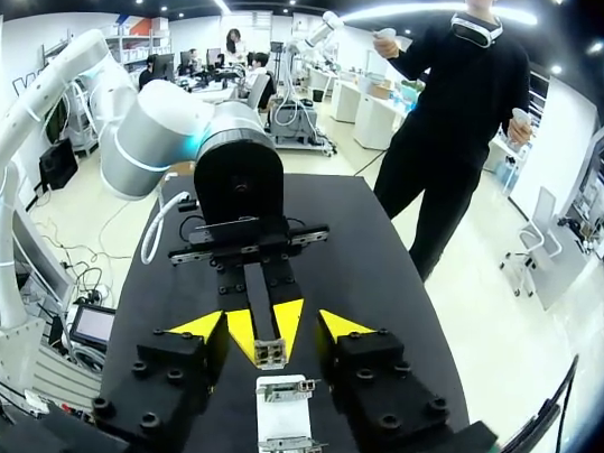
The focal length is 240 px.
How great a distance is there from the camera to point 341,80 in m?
3.507

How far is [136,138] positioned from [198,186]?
16.9cm

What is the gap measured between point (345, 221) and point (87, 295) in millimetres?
1482

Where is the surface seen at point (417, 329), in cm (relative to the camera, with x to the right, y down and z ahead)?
(24.0, 20.6, 41.0)

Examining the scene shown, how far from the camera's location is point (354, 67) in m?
4.866

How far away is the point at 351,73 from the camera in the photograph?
13.667ft

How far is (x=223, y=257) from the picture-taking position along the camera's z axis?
6.93 inches

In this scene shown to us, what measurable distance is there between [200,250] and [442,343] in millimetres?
483

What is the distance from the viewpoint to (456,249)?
1.774 meters

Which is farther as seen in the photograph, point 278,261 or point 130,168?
point 130,168

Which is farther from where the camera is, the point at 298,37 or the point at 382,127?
the point at 382,127

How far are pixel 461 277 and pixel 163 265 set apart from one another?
6.382 ft

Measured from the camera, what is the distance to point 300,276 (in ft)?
1.585

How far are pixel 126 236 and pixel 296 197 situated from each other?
150.3 centimetres

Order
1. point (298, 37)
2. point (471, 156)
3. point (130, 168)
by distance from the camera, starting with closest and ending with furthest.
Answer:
point (130, 168)
point (471, 156)
point (298, 37)

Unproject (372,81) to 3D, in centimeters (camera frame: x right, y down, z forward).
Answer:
(97.3, -190.0, 260.7)

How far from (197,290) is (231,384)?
0.645 ft

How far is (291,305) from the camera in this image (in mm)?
154

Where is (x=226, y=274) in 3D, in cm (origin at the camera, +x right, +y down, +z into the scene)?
(-5.6, 3.6, 16.9)

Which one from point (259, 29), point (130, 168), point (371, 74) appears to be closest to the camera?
point (130, 168)

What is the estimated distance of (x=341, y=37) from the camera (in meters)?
4.369

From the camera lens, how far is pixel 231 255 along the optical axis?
177mm

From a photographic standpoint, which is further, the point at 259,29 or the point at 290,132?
the point at 259,29
